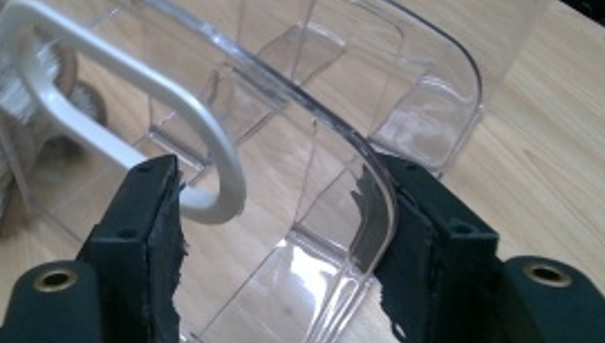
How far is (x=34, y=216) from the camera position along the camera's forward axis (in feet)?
0.72

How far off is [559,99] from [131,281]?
1.160ft

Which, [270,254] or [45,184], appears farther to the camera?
[270,254]

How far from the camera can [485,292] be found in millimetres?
77

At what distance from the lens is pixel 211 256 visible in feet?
0.74

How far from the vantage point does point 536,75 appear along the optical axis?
37.2 centimetres

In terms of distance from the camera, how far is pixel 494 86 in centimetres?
35.3

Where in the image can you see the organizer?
(296, 34)

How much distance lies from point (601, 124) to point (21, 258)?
13.99 inches

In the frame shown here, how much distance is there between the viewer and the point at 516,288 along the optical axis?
69 millimetres

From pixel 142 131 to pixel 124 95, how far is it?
0.105 ft

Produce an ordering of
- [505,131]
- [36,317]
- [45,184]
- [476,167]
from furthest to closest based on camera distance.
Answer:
[505,131], [476,167], [45,184], [36,317]

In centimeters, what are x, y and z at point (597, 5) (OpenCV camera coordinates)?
(99.9, -57.2, 180.9)

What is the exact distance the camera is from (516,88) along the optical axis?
357 mm

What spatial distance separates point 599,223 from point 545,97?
0.10m

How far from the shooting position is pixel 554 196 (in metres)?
0.29

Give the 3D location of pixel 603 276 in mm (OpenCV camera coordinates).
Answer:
(145, 51, 261)

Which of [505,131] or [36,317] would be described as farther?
[505,131]
